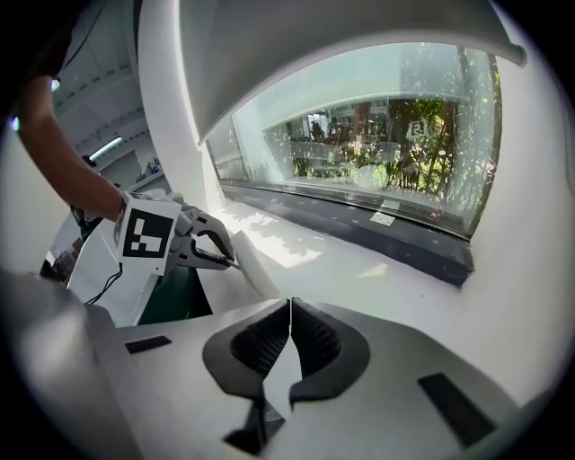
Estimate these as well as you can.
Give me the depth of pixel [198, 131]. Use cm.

41.1 cm.

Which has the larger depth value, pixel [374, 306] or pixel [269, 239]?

Pixel [269, 239].

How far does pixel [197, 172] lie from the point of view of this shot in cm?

52.5 cm.

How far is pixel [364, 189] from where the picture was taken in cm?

33.4 cm.

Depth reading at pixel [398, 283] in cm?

17.1 cm.

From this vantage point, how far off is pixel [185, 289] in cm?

23.5 cm.

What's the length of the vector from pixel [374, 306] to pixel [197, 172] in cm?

75.1 cm.

